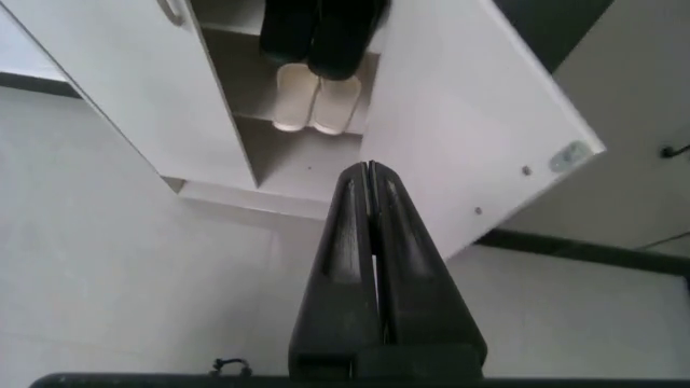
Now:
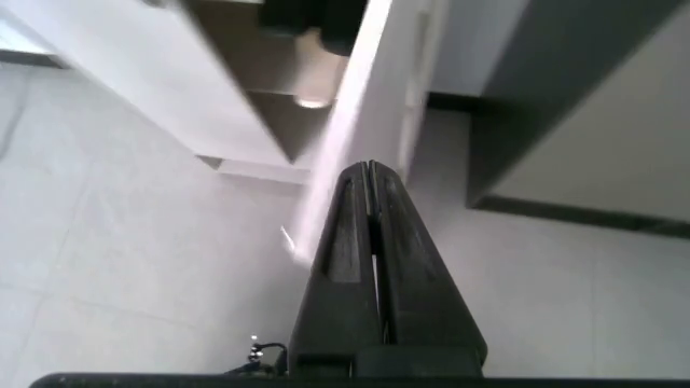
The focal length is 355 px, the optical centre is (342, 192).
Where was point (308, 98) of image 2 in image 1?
[285, 122]
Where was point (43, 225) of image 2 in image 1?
out of view
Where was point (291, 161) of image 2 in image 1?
[258, 185]
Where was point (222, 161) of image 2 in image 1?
[186, 183]
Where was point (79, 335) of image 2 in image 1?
out of view
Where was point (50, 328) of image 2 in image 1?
out of view
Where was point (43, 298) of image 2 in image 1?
out of view
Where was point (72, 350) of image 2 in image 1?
out of view
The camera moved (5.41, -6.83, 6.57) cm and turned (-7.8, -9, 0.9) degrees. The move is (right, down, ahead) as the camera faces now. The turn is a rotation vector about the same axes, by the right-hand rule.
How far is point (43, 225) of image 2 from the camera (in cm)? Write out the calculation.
In image 1: out of view, so can't triangulate
Estimated depth ≈ 120.0 cm
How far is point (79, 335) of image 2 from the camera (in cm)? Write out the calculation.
In image 1: out of view, so can't triangulate
Estimated depth ≈ 108.6 cm
